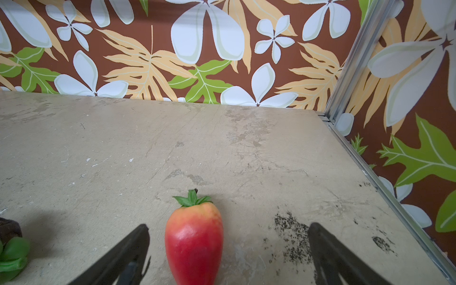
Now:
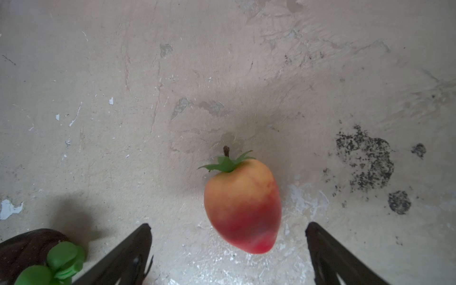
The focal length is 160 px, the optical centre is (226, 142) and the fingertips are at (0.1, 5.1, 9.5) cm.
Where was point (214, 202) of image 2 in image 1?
[173, 224]
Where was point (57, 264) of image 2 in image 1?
[8, 253]
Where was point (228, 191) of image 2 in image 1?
[187, 217]
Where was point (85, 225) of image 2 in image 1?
[43, 241]
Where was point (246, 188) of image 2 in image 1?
[201, 216]
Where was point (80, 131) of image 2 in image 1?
[97, 171]
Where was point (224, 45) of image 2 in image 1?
[214, 150]
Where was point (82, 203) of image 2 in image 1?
[57, 221]
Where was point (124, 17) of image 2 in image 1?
[163, 126]
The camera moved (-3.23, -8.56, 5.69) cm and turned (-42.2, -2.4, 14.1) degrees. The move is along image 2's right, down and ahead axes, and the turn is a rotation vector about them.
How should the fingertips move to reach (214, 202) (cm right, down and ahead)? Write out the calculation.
Match in image 1: (173, 224)
Lens distortion: small
Without the rotation = (173, 224) rotated by (42.2, 2.4, -14.1) degrees = (191, 108)
Disparity in y = 108 - 202 = -94 px
Pixels from centre = 108 - 142 = -34 px
Depth = (focal length * move down - pixels from centre * move ahead) / disparity = (160 * (-8.56) - (-34) * 5.69) / (-94) = (-1369.6 - (-193.46)) / (-94) = -1176.14 / (-94) = 12.5 cm
Right of the camera ≈ -1.0 cm
Down from the camera ≈ 4.4 cm
From the fingertips = (right, down, depth) - fingertips = (-1.0, 4.4, 12.5) - (0.1, 5.1, 9.5) = (-1.1, -0.7, 3.0) cm
Between the fingers? no
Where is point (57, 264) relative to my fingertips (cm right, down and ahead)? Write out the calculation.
Match in image 1: (8, 253)
Lens distortion: small
Without the rotation = (8, 253) rotated by (42.2, 2.4, -14.1) degrees = (85, 155)
Disparity in y = 155 - 264 = -109 px
Pixels from centre = 155 - 142 = 13 px
Depth = (focal length * move down - pixels from centre * move ahead) / disparity = (160 * (-8.56) - 13 * 5.69) / (-109) = (-1369.6 - 73.97) / (-109) = -1443.57 / (-109) = 13.2 cm
Right of the camera ≈ -14.0 cm
Down from the camera ≈ 9.5 cm
From the fingertips = (right, down, depth) - fingertips = (-14.0, 9.5, 13.2) - (0.1, 5.1, 9.5) = (-14.1, 4.4, 3.7) cm
Between the fingers? no
